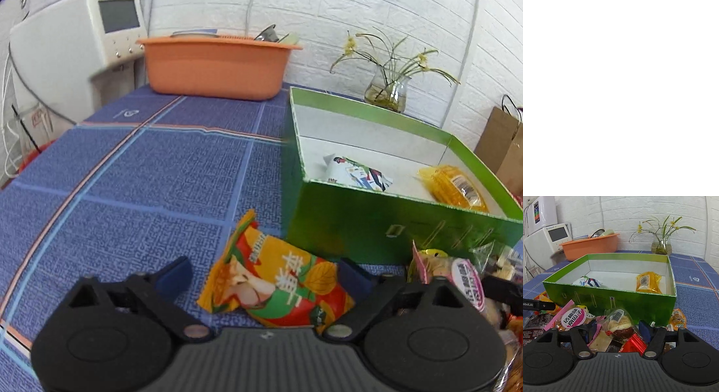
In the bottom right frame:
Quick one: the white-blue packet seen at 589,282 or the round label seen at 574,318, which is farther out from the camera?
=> The white-blue packet.
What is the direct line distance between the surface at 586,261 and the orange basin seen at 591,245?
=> Roughly 15 cm.
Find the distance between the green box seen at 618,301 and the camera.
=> Roughly 17 cm.
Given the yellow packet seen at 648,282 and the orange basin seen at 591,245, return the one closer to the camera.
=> The yellow packet.
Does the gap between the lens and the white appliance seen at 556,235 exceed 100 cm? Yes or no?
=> No.
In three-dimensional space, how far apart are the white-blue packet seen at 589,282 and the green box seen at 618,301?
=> Roughly 13 cm.
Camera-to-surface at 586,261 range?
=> Roughly 38 cm.
